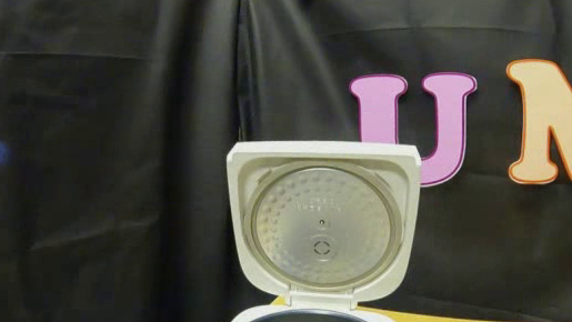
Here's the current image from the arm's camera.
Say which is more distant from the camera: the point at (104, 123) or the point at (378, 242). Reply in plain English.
Of the point at (104, 123) and the point at (378, 242), the more distant from the viewpoint is the point at (104, 123).
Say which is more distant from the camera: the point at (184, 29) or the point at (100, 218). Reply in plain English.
Of the point at (184, 29) and the point at (100, 218), the more distant from the viewpoint is the point at (184, 29).
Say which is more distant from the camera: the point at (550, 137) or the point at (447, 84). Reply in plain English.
Of the point at (550, 137) and the point at (447, 84), the more distant from the viewpoint is the point at (447, 84).
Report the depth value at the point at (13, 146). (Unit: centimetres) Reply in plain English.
Seen from the camera, the point at (13, 146) lies at a depth of 46.4 cm.
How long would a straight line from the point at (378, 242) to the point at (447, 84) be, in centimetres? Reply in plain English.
The point at (447, 84) lies at a distance from the point at (378, 242) of about 49.4 cm.
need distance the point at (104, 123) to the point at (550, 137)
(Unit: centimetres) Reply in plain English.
Straight-line distance, the point at (104, 123) to the point at (550, 137): 88.6 cm.
